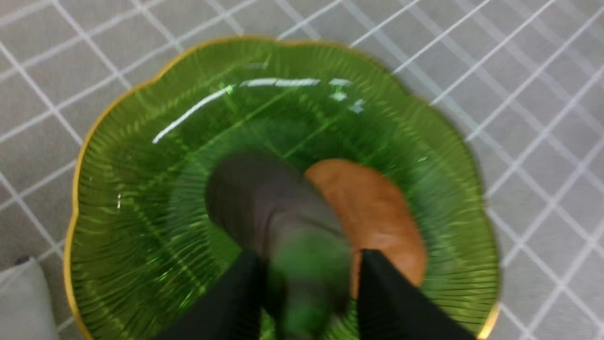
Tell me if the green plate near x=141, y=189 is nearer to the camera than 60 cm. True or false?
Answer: true
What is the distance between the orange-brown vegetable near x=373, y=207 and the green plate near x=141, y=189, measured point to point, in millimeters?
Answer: It's about 141 mm.
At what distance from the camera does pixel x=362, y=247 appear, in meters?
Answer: Pixel x=362, y=247 sits about 0.228 m away.
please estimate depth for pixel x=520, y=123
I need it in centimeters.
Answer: About 36.7 cm from the camera.
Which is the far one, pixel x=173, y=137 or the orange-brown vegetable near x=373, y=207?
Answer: Pixel x=173, y=137 is farther.
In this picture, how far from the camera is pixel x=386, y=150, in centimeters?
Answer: Looks like 30.5 cm.
